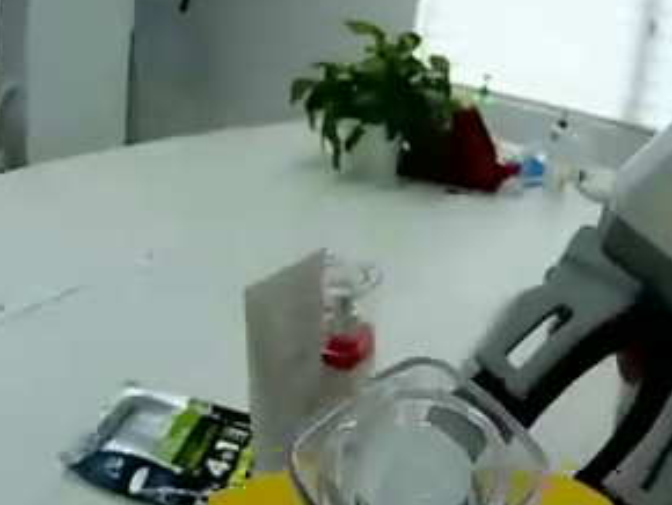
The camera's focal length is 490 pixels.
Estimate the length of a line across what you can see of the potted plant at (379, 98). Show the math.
Real size ~ 28.9 cm
Endpoints: (331, 153), (417, 56)
Apparent size = sqrt((417 - 331)**2 + (153 - 56)**2) = 130 px
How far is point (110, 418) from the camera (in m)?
0.324
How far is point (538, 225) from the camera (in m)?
0.969
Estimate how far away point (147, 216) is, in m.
0.707
